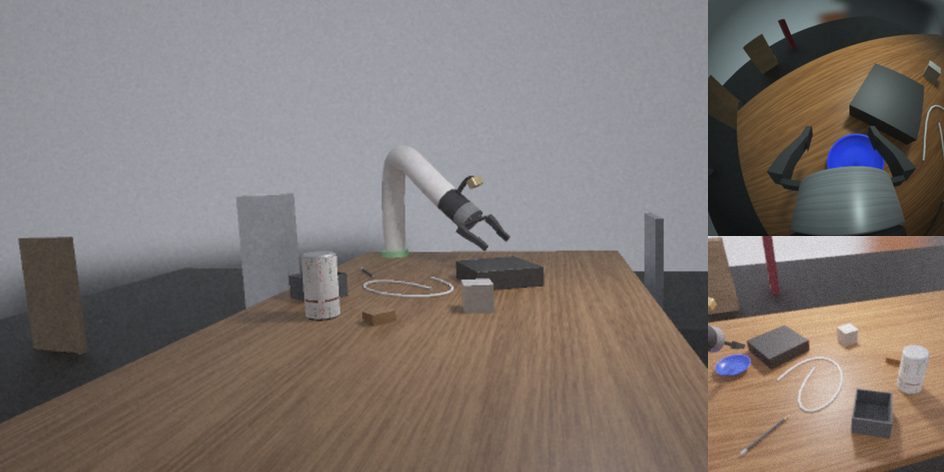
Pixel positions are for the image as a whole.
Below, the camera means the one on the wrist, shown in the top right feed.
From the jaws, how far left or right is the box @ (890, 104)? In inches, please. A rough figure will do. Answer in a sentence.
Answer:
The lateral move that lines the hand up with the box @ (890, 104) is 4in to the right.
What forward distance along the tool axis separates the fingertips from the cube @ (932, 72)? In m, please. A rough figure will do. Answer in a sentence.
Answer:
Moving straight along its axis, the tool tip reaches the level of the cube @ (932, 72) after 0.14m.
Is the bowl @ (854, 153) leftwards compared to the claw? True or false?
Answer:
false
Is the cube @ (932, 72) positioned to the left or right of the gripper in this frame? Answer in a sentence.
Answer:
Relative to the gripper, the cube @ (932, 72) is on the right.
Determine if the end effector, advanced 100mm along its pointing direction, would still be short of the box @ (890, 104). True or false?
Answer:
false
